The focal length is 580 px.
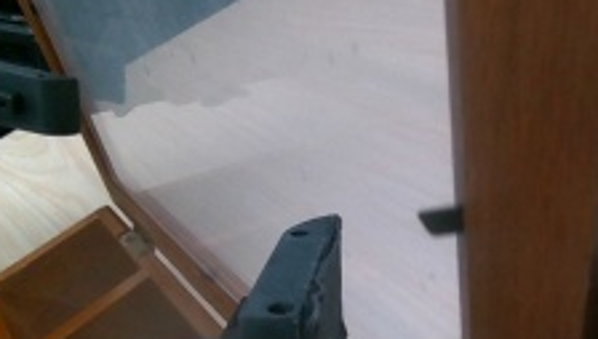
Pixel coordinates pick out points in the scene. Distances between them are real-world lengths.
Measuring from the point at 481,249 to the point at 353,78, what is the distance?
0.104 feet

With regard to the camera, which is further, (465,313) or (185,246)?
(185,246)

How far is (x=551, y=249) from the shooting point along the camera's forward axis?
6.0 cm

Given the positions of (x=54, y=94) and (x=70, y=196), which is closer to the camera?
(x=54, y=94)

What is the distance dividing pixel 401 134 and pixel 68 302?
0.770 ft

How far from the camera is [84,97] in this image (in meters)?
0.28

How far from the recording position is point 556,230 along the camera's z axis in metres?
0.06

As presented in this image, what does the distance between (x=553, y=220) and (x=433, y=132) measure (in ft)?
0.07

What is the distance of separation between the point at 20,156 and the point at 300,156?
1.484 ft

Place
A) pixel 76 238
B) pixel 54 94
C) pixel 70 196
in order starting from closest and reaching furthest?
pixel 54 94 < pixel 76 238 < pixel 70 196

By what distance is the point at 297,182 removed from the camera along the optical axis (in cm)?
12.8

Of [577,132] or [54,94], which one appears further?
[54,94]

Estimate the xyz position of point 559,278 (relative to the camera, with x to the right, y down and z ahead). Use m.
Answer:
(0.029, 0.012, 0.061)

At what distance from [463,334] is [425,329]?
1.2 cm

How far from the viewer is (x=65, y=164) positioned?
47.5cm

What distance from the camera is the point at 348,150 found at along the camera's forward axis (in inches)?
3.72

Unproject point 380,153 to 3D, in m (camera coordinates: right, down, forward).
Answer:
(0.012, -0.002, 0.086)

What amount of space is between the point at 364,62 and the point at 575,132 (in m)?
0.04

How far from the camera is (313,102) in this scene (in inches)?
3.92

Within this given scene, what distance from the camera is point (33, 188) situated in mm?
462

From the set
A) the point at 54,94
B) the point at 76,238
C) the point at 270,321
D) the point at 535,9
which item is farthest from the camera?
the point at 76,238

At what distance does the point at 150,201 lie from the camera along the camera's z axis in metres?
0.27

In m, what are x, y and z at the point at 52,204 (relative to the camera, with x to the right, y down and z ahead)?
(-0.167, 0.026, 0.434)
